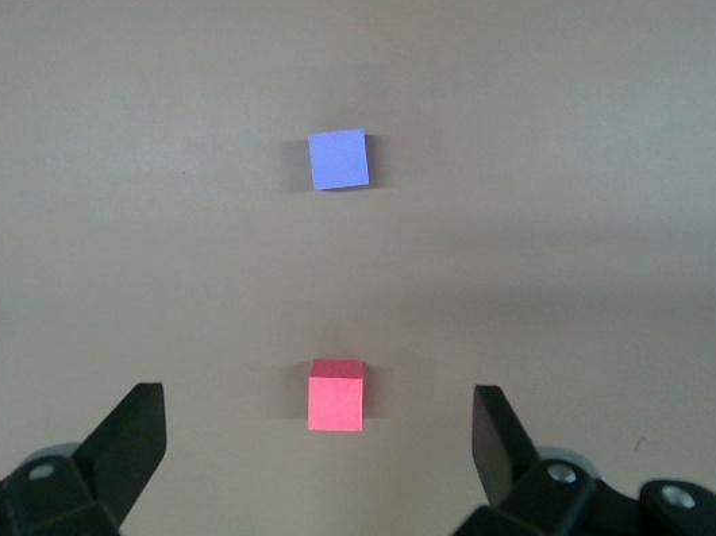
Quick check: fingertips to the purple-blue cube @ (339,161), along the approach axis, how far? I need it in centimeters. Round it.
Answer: The remaining forward travel before the fingers are even with the purple-blue cube @ (339,161) is 41 centimeters.
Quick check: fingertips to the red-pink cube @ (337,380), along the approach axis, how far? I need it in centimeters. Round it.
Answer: The remaining forward travel before the fingers are even with the red-pink cube @ (337,380) is 41 centimeters.
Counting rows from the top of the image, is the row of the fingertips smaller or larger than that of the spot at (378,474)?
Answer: The row number is smaller for the fingertips.
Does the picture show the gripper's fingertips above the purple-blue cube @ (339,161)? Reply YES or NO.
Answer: NO.
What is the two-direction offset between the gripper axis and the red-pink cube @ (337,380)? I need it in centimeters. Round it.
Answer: The in-plane displacement from the gripper axis to the red-pink cube @ (337,380) amounts to 1 centimeter left and 15 centimeters down.
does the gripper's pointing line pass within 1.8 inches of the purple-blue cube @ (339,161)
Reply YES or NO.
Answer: NO.
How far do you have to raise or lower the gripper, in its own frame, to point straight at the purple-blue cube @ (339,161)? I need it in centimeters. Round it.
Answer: For the arm to point straight at the purple-blue cube @ (339,161), its up/down shift in the gripper's frame is 9 centimeters up.
